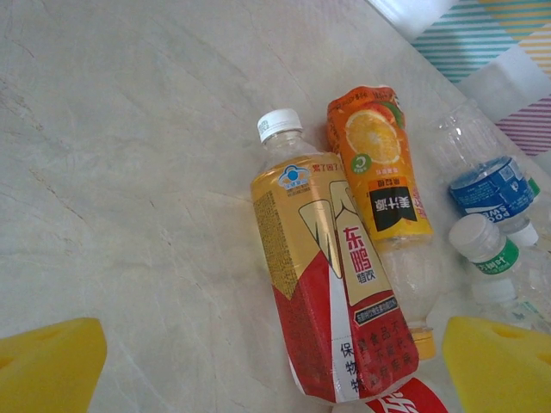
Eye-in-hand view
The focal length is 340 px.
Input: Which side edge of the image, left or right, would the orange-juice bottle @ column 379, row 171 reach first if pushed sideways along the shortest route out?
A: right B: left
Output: A: right
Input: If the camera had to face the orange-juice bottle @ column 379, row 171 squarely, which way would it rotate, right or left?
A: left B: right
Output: B: right
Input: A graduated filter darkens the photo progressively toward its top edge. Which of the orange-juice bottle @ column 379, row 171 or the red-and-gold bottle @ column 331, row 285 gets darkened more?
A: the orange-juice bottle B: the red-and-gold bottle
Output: A: the orange-juice bottle
